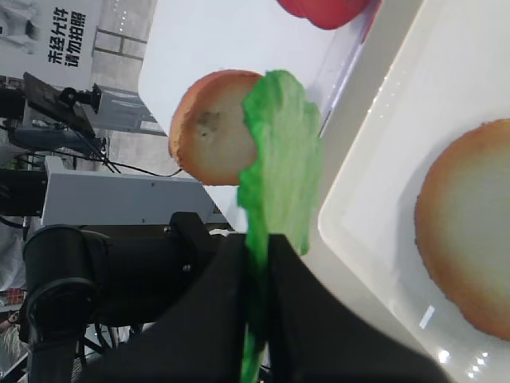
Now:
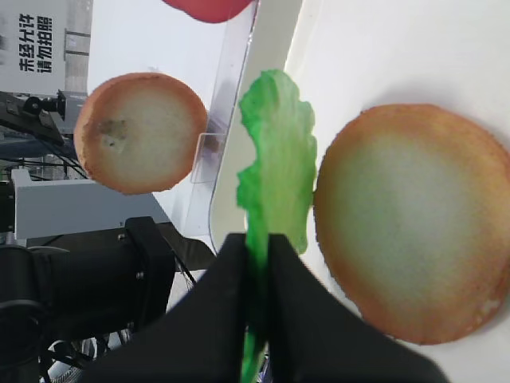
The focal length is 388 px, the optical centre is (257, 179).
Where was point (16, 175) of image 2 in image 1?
[49, 161]
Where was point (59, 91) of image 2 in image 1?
[95, 85]
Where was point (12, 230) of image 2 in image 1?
[39, 216]
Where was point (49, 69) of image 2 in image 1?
[76, 64]
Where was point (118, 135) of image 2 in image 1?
[211, 126]
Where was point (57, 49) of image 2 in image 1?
[87, 44]
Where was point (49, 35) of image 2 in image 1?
[80, 31]
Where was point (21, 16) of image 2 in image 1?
[57, 9]
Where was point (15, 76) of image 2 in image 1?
[43, 66]
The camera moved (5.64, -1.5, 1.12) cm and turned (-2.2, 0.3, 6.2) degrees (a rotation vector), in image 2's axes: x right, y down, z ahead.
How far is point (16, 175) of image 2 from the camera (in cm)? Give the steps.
Same point in image 1: (49, 161)
Lens distortion: small
Corrected for the turn = (49, 161) rotated by (2.2, -0.3, -6.2) degrees = (45, 169)
Disparity in x = 45 - 16 = 29 px
Pixels from centre = 45 - 257 = -212 px
Depth = (focal length · move right - pixels from centre · move ahead) / disparity = (388 · 5.64 - (-212) · 1.12) / 29 = (2188.32 - (-237.44)) / 29 = 2425.76 / 29 = 83.6 cm
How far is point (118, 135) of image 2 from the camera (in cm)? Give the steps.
Same point in image 1: (211, 126)
Lens distortion: small
Corrected for the turn = (211, 126) rotated by (2.2, -0.3, -6.2) degrees = (202, 116)
Disparity in x = 202 - 118 = 84 px
Pixels from centre = 202 - 257 = -55 px
Depth = (focal length · move right - pixels from centre · move ahead) / disparity = (388 · 5.64 - (-55) · 1.12) / 84 = (2188.32 - (-61.6)) / 84 = 2249.92 / 84 = 26.8 cm
